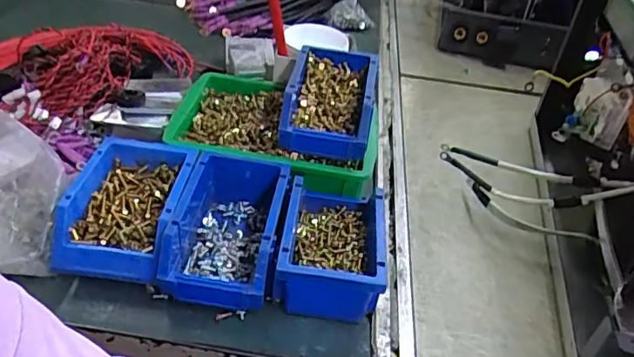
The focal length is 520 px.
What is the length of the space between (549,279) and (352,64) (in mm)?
364

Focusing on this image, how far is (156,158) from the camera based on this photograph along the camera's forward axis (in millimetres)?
581

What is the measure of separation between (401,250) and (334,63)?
254 mm

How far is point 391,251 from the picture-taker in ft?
2.101

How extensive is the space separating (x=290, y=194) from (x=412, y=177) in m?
0.255

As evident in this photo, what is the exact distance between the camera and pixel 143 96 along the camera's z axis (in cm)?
67.4

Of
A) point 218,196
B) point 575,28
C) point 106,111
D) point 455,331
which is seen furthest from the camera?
point 575,28

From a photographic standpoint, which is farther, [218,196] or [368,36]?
[368,36]

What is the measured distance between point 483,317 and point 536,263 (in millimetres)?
128

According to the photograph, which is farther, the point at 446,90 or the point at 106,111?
the point at 446,90

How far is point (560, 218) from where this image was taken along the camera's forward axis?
2.097 ft

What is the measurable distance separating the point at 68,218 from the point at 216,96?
277 mm

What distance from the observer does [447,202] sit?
2.377ft

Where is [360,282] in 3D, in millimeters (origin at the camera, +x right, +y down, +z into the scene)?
(39, 94, 467)

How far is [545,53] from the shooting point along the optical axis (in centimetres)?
108.7

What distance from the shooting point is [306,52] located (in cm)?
66.1

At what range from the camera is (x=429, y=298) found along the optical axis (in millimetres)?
572

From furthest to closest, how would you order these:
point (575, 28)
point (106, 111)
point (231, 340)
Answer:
point (575, 28), point (106, 111), point (231, 340)

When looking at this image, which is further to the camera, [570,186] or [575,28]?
[575,28]

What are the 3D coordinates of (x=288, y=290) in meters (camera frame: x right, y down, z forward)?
(-0.027, 0.106, 0.486)

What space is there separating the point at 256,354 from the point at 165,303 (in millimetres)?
103

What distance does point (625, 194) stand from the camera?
0.619 metres

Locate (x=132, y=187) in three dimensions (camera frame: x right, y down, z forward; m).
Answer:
(-0.200, 0.010, 0.561)
